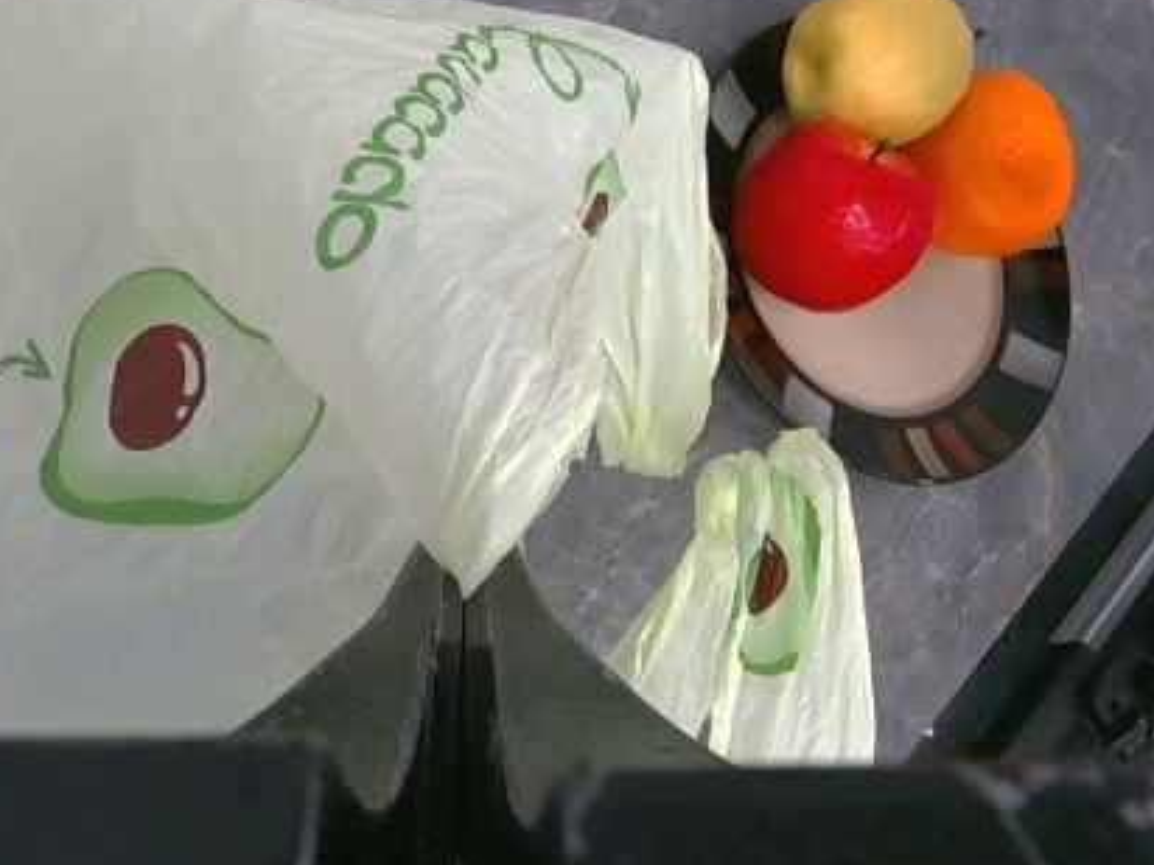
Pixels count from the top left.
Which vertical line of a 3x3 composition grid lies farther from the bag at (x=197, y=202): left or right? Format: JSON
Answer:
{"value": "right"}
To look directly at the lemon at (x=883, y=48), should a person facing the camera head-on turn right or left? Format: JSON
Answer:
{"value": "left"}
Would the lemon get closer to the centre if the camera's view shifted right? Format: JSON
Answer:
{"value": "yes"}
